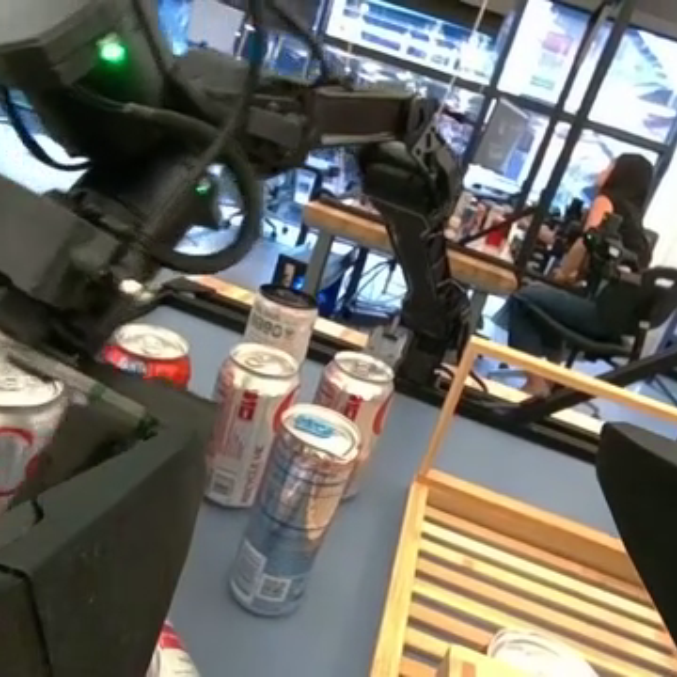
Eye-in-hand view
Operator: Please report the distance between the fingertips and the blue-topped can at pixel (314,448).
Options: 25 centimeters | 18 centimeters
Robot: 25 centimeters
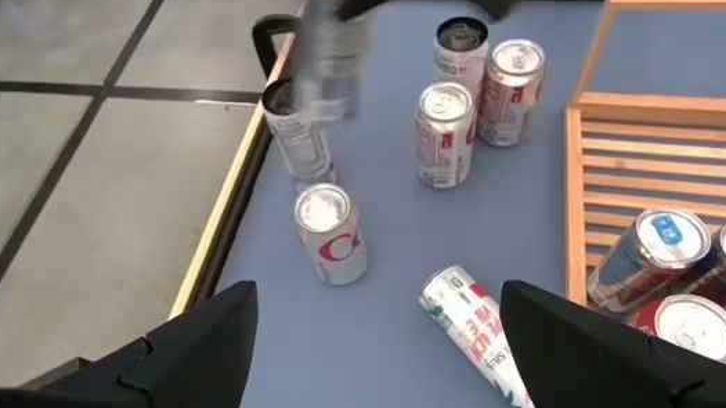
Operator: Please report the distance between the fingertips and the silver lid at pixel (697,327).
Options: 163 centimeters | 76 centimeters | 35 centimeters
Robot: 35 centimeters
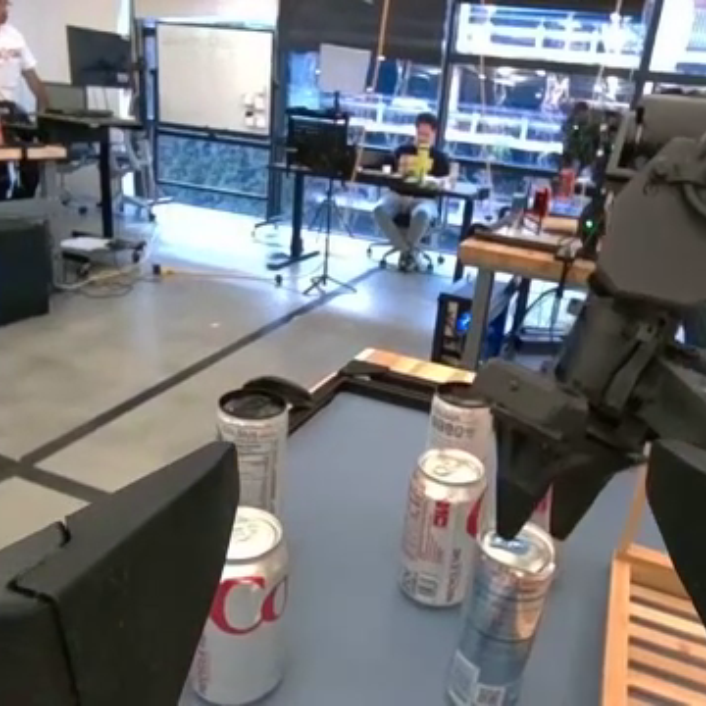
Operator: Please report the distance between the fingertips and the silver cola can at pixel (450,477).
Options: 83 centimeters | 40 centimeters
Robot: 40 centimeters
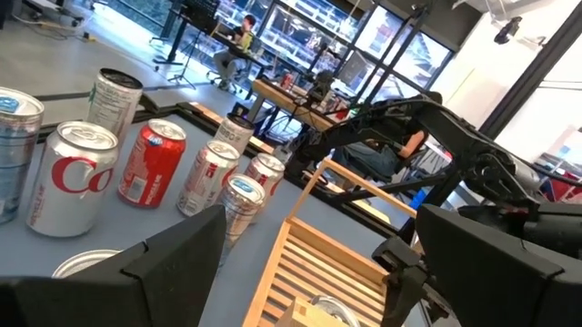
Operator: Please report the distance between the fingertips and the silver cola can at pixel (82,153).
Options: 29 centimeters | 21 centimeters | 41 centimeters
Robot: 29 centimeters
